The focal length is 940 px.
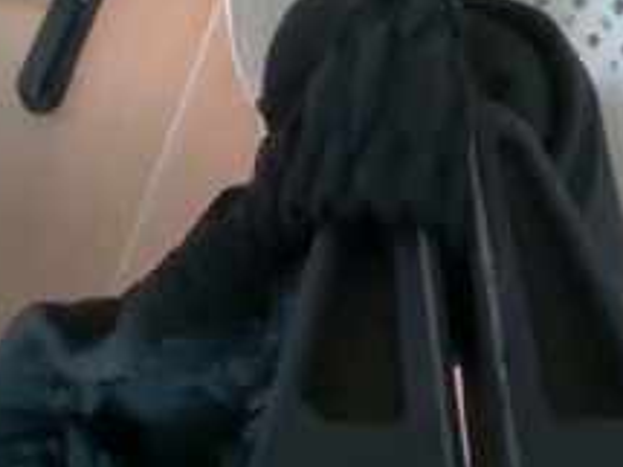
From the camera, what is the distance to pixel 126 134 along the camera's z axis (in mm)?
920

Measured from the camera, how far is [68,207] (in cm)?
90.3

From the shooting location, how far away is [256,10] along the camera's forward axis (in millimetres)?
652

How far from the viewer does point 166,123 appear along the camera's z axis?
36.40 inches

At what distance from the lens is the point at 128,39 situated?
94.4cm

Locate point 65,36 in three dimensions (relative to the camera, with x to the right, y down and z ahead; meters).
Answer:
(-0.233, -0.190, 0.912)

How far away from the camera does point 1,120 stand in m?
0.922

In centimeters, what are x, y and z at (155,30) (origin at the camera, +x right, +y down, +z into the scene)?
(-15.3, -20.4, 94.7)

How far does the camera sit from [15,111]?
92.5 cm

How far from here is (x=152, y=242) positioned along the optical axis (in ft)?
2.941

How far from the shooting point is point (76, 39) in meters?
0.923
